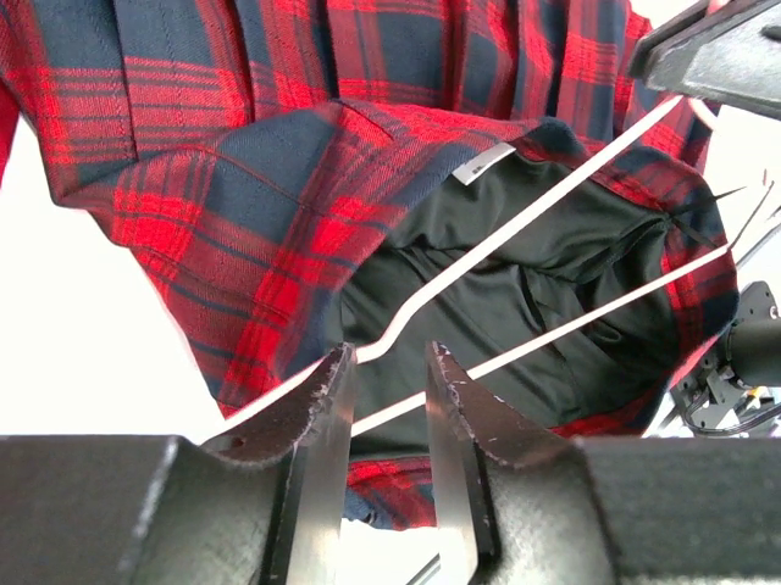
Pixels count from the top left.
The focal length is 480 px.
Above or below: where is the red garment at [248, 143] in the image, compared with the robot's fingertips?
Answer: above
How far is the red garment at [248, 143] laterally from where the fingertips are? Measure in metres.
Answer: 0.061 metres to the left
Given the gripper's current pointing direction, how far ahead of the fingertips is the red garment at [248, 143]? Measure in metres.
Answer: about 0.105 metres
